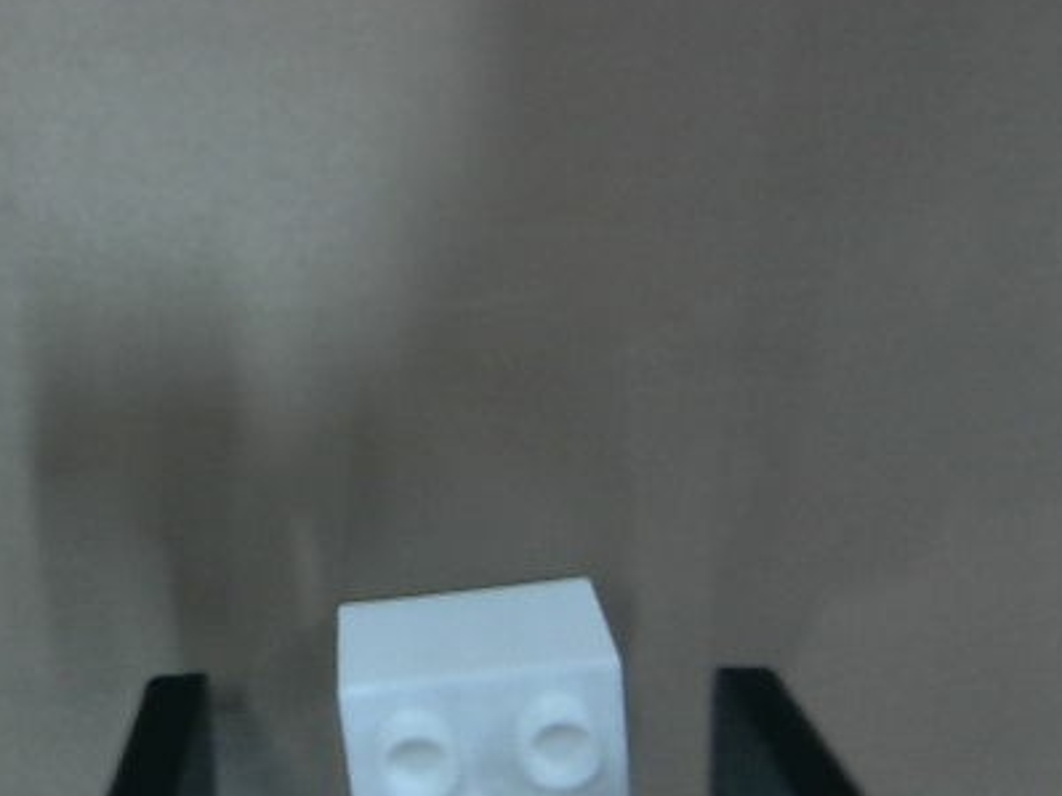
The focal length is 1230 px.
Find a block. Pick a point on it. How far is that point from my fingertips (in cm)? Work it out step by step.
Where the fingertips would meet: at (456, 732), depth ≈ 16.0 cm
Block: at (480, 698), depth ≈ 13.9 cm
Ahead = object depth - fingertip depth = 13.9 - 16.0 = -2.1 cm
Right of the fingertips ≈ 0.1 cm
Down from the fingertips ≈ -1.1 cm
Total distance = √(ahead² + right² + down²) = √((-2.1)² + 0.1² + (-1.1)²) = 2.4 cm
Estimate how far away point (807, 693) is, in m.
0.161
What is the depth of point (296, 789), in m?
0.164
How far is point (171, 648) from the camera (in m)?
0.158
